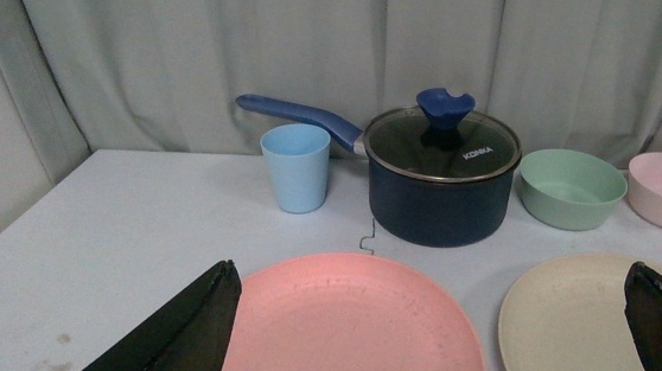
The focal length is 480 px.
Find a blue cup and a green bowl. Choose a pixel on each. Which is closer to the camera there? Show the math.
Blue cup: at (306, 185), depth ~ 52.6 cm
Green bowl: at (571, 189), depth ~ 60.0 cm
Depths: 52.6 < 60.0
Closer: blue cup
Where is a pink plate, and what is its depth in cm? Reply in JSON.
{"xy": [351, 349], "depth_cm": 38.7}
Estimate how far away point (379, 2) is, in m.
0.523
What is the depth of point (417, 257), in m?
0.495
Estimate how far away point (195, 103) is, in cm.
60.3
